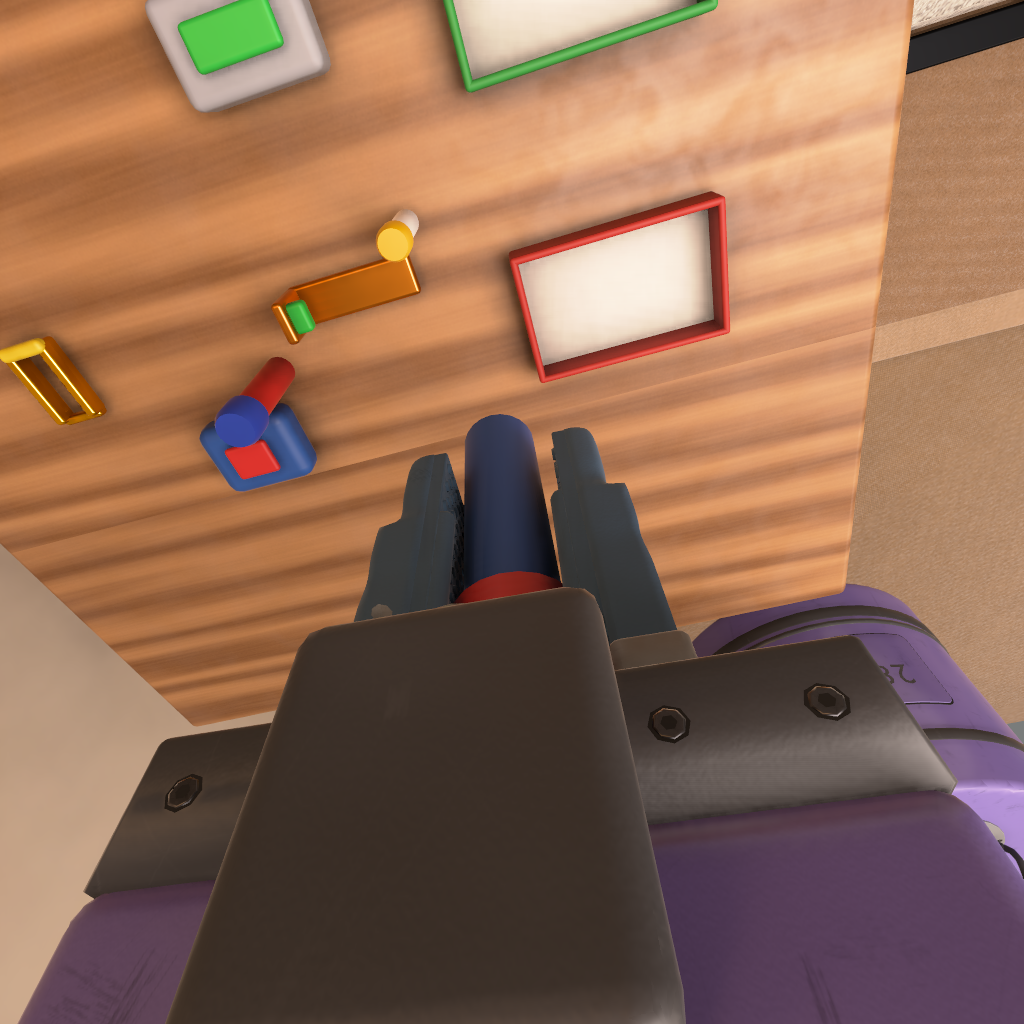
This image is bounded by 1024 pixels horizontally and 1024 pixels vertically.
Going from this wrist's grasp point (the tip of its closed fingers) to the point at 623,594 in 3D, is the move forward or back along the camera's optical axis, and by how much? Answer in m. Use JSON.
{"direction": "back", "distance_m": 0.062}

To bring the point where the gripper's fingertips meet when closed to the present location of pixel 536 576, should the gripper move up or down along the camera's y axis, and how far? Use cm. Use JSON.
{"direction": "down", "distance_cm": 2.0}

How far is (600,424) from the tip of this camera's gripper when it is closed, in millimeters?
327

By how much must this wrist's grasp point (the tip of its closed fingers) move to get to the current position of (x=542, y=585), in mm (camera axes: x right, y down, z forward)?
(7, 22, -49)

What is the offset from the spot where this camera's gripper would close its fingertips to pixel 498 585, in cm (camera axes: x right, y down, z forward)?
(-0.2, 2.2, -5.0)

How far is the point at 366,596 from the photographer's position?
0.11m

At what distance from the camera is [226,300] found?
400 millimetres

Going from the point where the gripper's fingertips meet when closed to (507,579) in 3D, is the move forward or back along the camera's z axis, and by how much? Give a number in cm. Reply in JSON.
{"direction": "back", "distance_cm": 4.9}

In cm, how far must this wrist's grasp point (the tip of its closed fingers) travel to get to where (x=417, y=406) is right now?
31.4

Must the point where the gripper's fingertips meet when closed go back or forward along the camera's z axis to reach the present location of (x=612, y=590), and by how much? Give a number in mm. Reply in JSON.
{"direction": "back", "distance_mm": 61}

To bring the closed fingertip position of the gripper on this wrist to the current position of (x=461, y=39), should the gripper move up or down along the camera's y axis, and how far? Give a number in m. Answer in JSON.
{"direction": "up", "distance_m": 0.245}

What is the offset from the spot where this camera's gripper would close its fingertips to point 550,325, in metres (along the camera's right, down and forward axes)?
(0.029, -0.130, 0.257)

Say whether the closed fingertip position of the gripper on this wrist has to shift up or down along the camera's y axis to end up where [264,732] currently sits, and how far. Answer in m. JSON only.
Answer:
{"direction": "down", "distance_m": 0.038}

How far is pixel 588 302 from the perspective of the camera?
0.41m

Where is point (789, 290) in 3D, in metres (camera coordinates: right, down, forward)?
(0.202, -0.162, 0.411)

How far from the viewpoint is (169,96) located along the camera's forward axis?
331mm

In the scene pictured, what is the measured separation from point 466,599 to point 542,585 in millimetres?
15

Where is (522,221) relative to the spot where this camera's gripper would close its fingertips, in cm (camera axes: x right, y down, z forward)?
(0.8, -18.7, 21.9)
